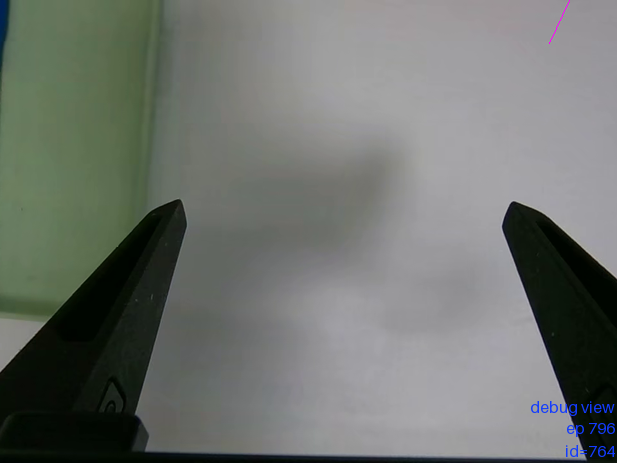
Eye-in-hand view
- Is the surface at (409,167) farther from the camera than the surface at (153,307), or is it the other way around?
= surface at (409,167)
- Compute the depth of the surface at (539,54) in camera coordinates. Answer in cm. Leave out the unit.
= 21.9
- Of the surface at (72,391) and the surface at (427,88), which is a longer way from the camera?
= surface at (427,88)
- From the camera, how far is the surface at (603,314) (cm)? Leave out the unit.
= 8.3
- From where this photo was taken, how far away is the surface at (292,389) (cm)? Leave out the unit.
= 20.8
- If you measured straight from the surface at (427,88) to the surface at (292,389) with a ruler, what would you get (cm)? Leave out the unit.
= 16.7
